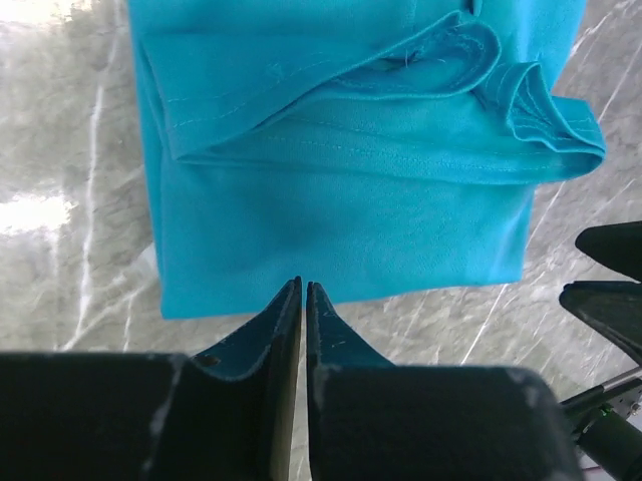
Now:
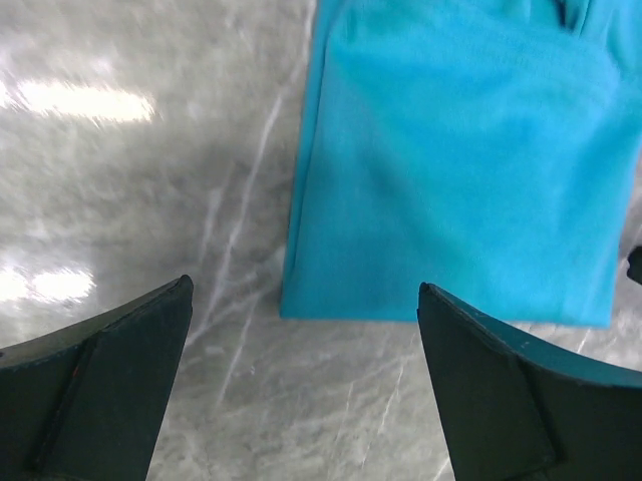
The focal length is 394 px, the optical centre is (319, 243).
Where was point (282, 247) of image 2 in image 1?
[148, 246]
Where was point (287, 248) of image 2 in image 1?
[155, 250]
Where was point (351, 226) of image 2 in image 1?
[215, 222]
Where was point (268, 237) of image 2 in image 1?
[128, 240]
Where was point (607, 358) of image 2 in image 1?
[532, 292]
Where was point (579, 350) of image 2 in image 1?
[503, 289]
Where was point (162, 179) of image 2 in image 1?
out of view
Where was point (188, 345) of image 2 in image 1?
[67, 349]
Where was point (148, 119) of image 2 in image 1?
out of view
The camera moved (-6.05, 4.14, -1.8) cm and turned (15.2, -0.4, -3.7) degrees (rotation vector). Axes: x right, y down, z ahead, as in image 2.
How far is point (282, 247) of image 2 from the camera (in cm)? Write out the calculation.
Match in image 1: (148, 246)
Lens distortion: small
With the camera's turn undone = (148, 246) rotated by (-15.2, 0.4, 3.7) degrees = (142, 341)
Parallax in x = 142 - 282 = -140 px
Pixels from centre = 142 - 319 = -177 px
Depth = (focal length * move right - pixels from centre * move ahead) / parallax = (394 * (-6.05) - (-177) * (-1.8)) / (-140) = (-2383.7 - 318.6) / (-140) = -2702.3 / (-140) = 19.3 cm
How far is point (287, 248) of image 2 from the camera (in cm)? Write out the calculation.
Match in image 1: (155, 250)
Lens distortion: small
With the camera's turn undone = (155, 250) rotated by (-15.2, 0.4, 3.7) degrees = (149, 346)
Parallax in x = 149 - 287 = -138 px
Pixels from centre = 149 - 319 = -170 px
Depth = (focal length * move right - pixels from centre * move ahead) / parallax = (394 * (-6.05) - (-170) * (-1.8)) / (-138) = (-2383.7 - 306) / (-138) = -2689.7 / (-138) = 19.5 cm
